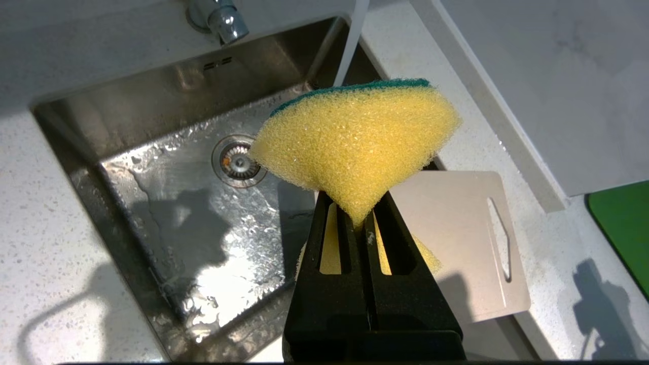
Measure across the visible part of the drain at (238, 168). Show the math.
Real span ≈ 10.8 cm
Opposite edges: (226, 137), (246, 187)
Apparent span = √((246 − 226)² + (187 − 137)²) = 54 px
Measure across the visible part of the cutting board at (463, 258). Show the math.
Real span ≈ 23.6 cm
Opposite edges: (442, 171), (479, 320)
Apparent span = √((479 − 442)² + (320 − 171)²) = 154 px
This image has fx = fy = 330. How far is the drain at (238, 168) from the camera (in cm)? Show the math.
Distance = focal length × real span ÷ apparent span = 330 × 10.8 ÷ 54 = 66.0 cm
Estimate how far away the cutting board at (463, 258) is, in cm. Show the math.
Distance = focal length × real span ÷ apparent span = 330 × 23.6 ÷ 154 = 50.6 cm
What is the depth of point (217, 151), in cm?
64.2
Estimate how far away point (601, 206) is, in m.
0.64
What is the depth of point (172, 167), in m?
0.60
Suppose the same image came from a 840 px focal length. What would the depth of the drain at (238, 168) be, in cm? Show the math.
Distance = focal length × real span ÷ apparent span = 840 × 10.8 ÷ 54 = 168.0 cm
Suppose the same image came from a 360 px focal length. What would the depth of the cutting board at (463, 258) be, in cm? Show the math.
Distance = focal length × real span ÷ apparent span = 360 × 23.6 ÷ 154 = 55.2 cm
